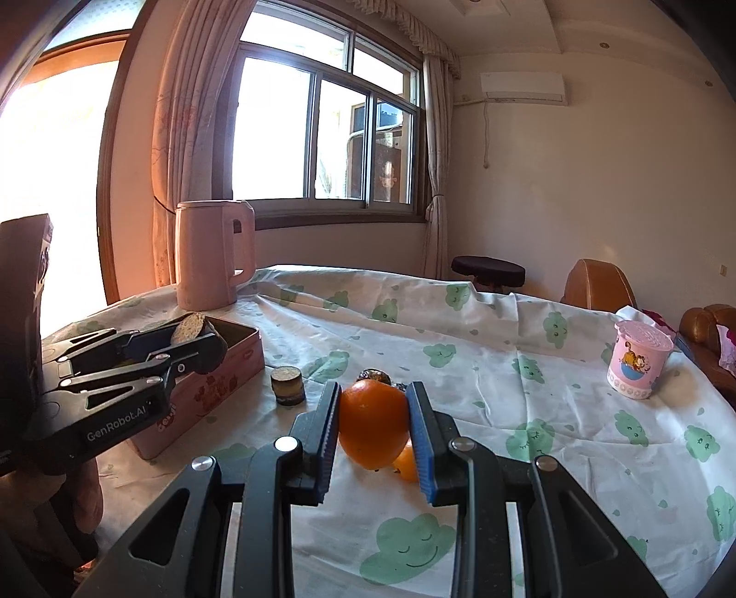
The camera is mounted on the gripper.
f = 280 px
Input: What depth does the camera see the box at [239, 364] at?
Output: 28.3 cm
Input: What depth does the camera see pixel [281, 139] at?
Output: 129.5 cm
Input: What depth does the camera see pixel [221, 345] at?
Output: 16.6 cm
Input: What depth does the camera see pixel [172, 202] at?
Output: 82.3 cm
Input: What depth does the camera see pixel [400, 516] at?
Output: 15.7 cm
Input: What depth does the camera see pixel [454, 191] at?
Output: 239.3 cm
